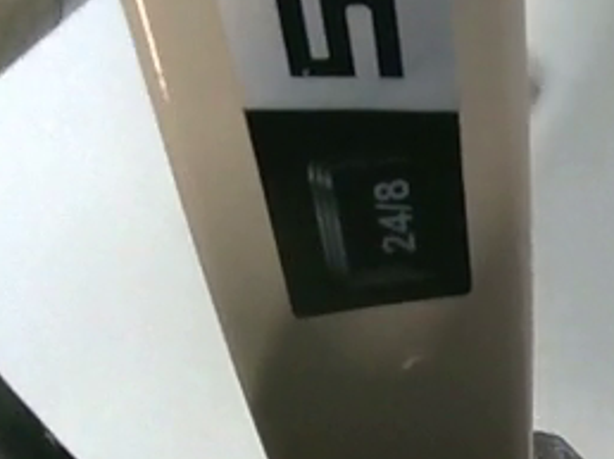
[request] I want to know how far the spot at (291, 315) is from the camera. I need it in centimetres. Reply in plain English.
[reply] The z-distance from the camera to the spot at (291, 315) is 7.5 centimetres.
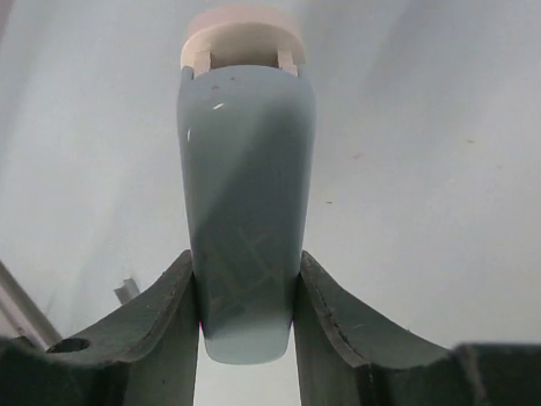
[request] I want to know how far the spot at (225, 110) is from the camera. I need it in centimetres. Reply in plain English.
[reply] The z-distance from the camera to the spot at (225, 110) is 9.0 centimetres.
